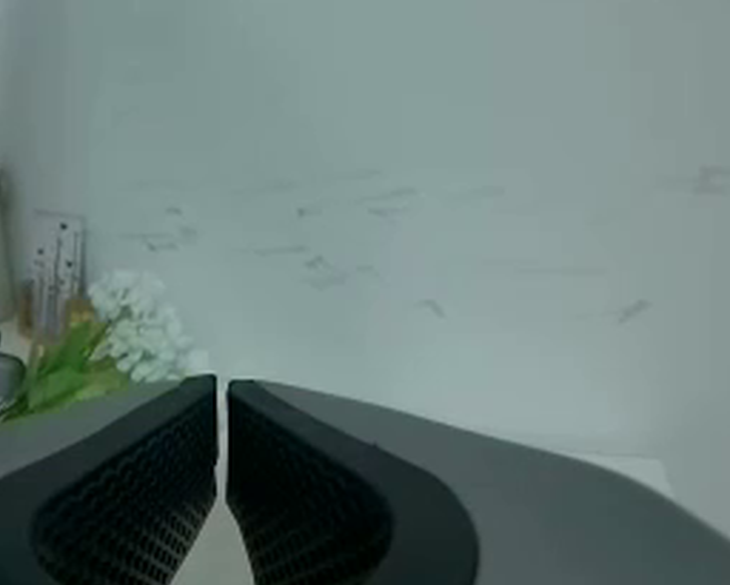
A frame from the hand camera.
Q1. Work out how far pixel (520, 101) is from the camera's viewpoint.
A1. 0.244m

Q2. I want to know how far pixel (392, 15) is from the camera.
A2. 0.239m

Q3. which one is more distant pixel (451, 141) or pixel (409, 298)
A3. pixel (409, 298)

Q4. How far does pixel (360, 175) sit from pixel (520, 101)?
A4. 0.109m

Q5. Which of pixel (574, 378) or pixel (315, 32) is the shorter distance from the camera?
A5. pixel (315, 32)

Q6. distance from camera to pixel (360, 175)?
A6. 0.282m

